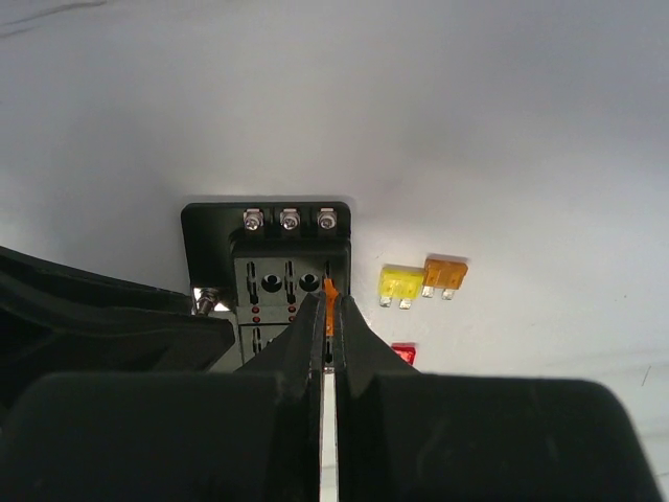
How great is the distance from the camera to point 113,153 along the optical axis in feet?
0.525

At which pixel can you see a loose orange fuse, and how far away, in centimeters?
(444, 274), 18.4 centimeters

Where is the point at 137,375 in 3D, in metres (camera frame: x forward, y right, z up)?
(0.034, -0.017, -0.010)

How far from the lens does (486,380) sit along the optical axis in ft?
0.110

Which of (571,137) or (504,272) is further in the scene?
(504,272)

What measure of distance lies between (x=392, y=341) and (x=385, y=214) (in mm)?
65

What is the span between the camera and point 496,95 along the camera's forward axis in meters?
0.157

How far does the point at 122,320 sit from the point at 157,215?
66 mm

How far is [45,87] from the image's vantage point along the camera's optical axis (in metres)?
0.150

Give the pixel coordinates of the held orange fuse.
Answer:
(330, 291)

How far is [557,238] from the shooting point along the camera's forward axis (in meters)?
0.183

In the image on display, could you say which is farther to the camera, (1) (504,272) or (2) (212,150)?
(1) (504,272)

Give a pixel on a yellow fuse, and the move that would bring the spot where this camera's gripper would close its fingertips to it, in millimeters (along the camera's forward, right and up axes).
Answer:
(399,283), offset (36, 34, 4)

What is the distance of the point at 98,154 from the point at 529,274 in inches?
7.54

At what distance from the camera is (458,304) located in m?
0.194

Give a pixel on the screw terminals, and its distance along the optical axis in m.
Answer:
(289, 220), 0.166 m

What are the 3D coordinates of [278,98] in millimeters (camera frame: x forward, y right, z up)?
(155, -22, 58)

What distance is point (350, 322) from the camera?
0.110m

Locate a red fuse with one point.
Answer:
(402,354)

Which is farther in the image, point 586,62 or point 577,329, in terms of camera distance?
point 577,329

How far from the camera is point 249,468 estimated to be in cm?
3.0

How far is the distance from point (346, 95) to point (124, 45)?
8.1 cm
